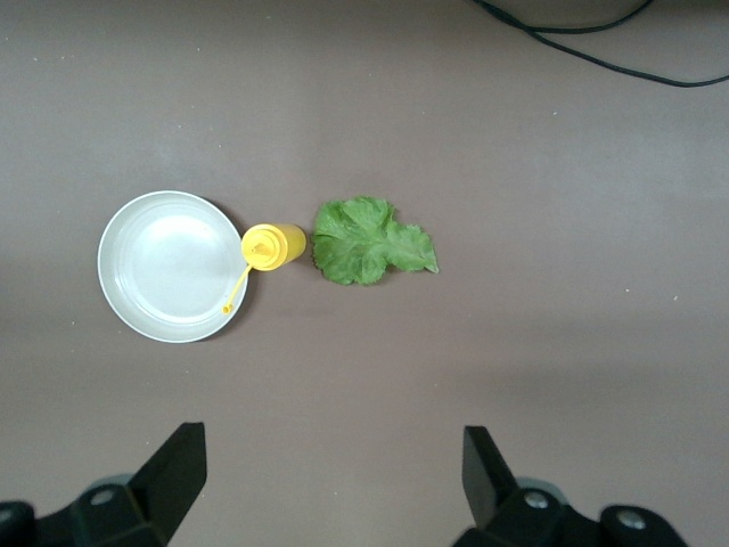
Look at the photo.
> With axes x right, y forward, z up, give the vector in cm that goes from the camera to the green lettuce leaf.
(-1.2, 55.9, 4.5)
